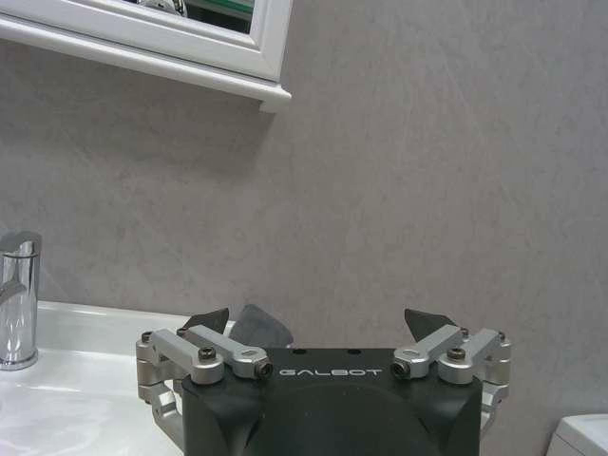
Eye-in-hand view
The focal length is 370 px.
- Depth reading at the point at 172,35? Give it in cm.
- 46.0 centimetres
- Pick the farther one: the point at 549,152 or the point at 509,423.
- The point at 509,423
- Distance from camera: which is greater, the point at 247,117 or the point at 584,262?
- The point at 584,262
